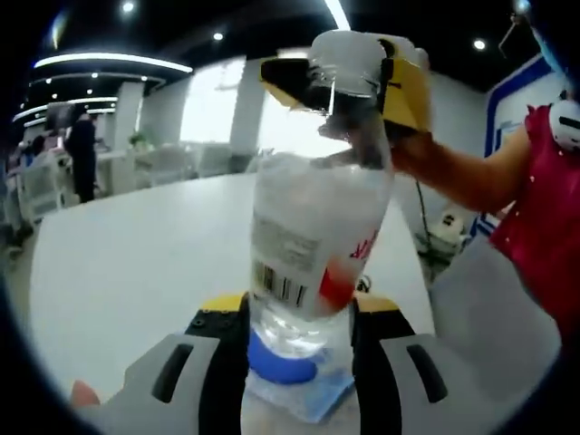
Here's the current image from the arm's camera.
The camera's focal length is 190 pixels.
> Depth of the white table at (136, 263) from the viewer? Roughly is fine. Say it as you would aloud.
Thirty centimetres.
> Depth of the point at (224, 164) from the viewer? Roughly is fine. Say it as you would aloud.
Two hundred fifty-five centimetres.
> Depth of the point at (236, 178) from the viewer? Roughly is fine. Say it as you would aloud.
One hundred twenty-four centimetres.
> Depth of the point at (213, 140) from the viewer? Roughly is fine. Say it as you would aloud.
Three hundred thirty-four centimetres.
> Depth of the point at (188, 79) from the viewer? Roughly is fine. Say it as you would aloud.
Three hundred twenty-eight centimetres.
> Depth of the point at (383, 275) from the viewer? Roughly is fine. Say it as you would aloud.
Forty-five centimetres.
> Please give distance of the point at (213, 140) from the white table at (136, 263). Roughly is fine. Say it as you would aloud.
Three hundred sixty-five centimetres.
